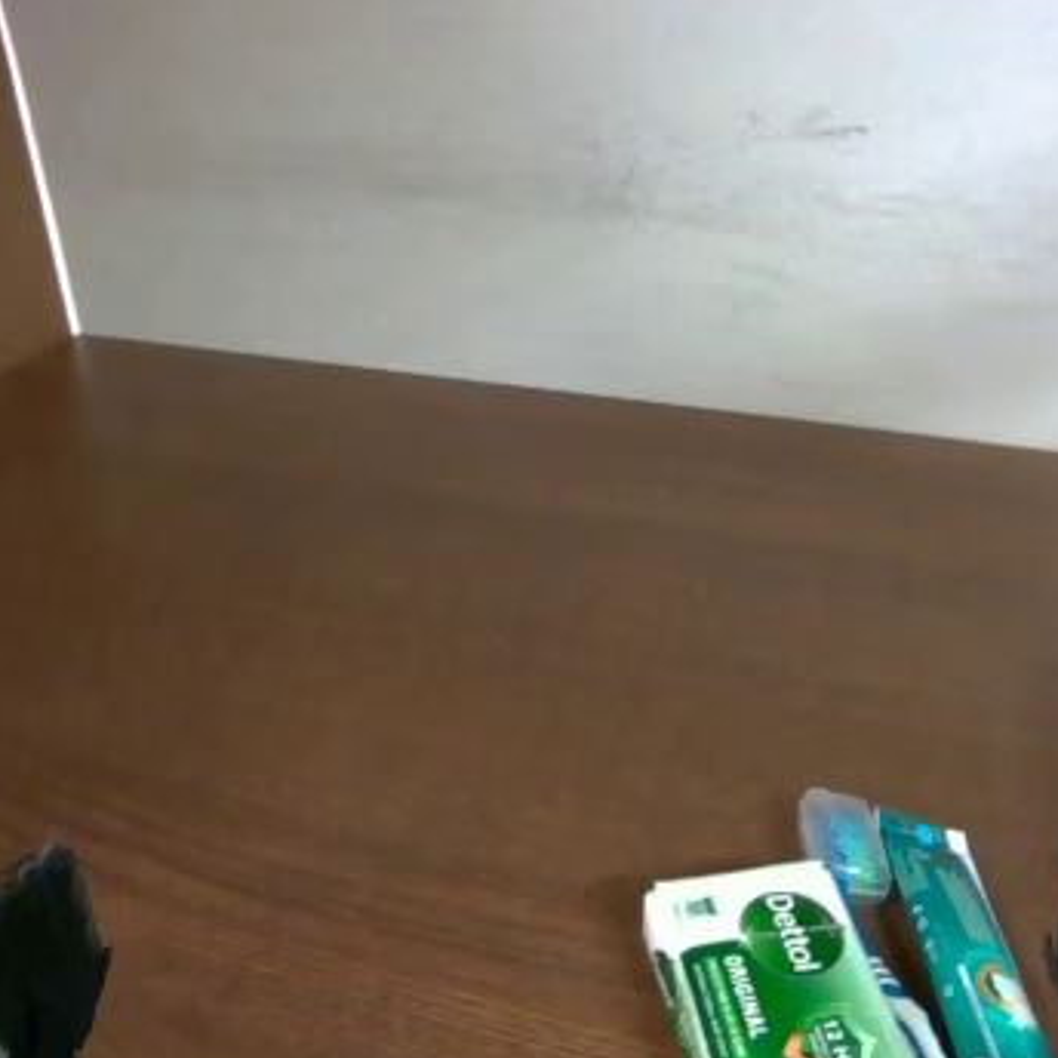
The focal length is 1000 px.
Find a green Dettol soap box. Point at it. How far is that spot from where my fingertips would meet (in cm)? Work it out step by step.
Where the fingertips would meet: at (577, 896), depth ≈ 9.5 cm
Green Dettol soap box: at (785, 1028), depth ≈ 24.0 cm
Forward = object depth - fingertip depth = 24.0 - 9.5 = 14.5 cm
Right of the fingertips ≈ 4.9 cm
Down from the fingertips ≈ 8.4 cm
Straight-line distance = √(forward² + right² + down²) = √(14.5² + 4.9² + 8.4²) = 17.5 cm
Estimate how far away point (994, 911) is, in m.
0.303
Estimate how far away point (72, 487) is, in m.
0.542
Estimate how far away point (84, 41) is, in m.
0.633
